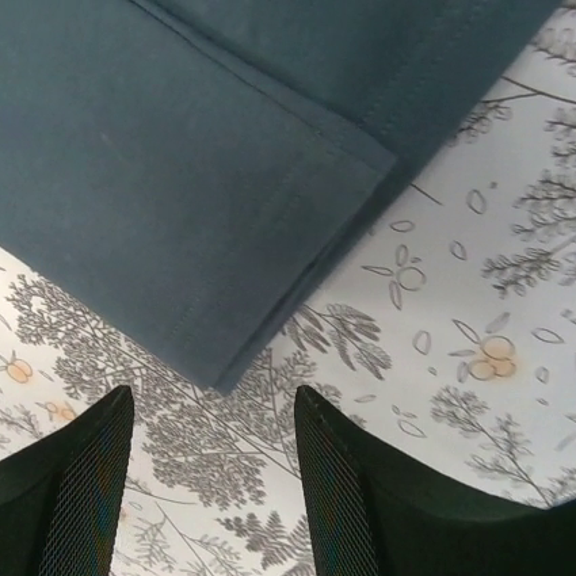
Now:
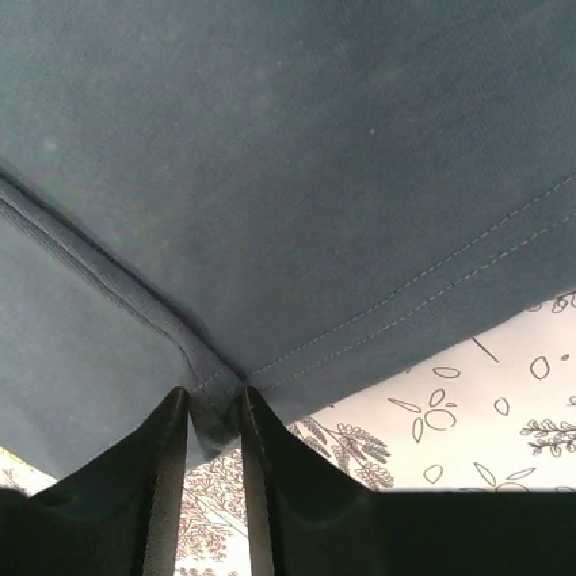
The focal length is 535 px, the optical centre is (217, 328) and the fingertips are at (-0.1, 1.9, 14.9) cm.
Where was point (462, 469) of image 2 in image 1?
[446, 331]
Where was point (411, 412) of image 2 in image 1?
[385, 277]
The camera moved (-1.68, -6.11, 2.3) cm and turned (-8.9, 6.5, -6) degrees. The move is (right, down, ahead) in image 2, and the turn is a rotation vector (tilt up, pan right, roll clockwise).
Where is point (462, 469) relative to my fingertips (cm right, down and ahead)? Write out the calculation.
Same point in image 1: (446, 331)
Lens distortion: small
Without the rotation = (446, 331) rotated by (8.9, -6.5, 6) degrees = (381, 269)
Disparity in y = 269 - 469 = -200 px
Pixels from centre = 269 - 328 = -59 px
Depth = (focal length × move down - pixels from centre × move ahead) / disparity = (535 × (-6.11) - (-59) × 2.3) / (-200) = (-3268.85 - (-135.7)) / (-200) = -3133.15 / (-200) = 15.7 cm
Right of the camera = (x - centre x) × depth / focal length = (462 - 217) × 15.7 / 535 = 7.2 cm
Down from the camera = (y - centre y) × depth / focal length = (469 - 328) × 15.7 / 535 = 4.1 cm
From the fingertips = (right, down, depth) - fingertips = (7.2, 4.1, 15.7) - (-0.1, 1.9, 14.9) = (7.3, 2.2, 0.8) cm
If I closed now, would that point be between the fingertips? no
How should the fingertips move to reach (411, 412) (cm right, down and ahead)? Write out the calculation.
Same point in image 1: (385, 277)
Lens distortion: small
Without the rotation = (385, 277) rotated by (8.9, -6.5, 6) degrees = (332, 209)
Disparity in y = 209 - 412 = -203 px
Pixels from centre = 209 - 328 = -119 px
Depth = (focal length × move down - pixels from centre × move ahead) / disparity = (535 × (-6.11) - (-119) × 2.3) / (-203) = (-3268.85 - (-273.7)) / (-203) = -2995.15 / (-203) = 14.8 cm
Right of the camera = (x - centre x) × depth / focal length = (411 - 217) × 14.8 / 535 = 5.4 cm
Down from the camera = (y - centre y) × depth / focal length = (412 - 328) × 14.8 / 535 = 2.3 cm
From the fingertips = (right, down, depth) - fingertips = (5.4, 2.3, 14.8) - (-0.1, 1.9, 14.9) = (5.5, 0.4, -0.1) cm
If I closed now, would that point be between the fingertips? no
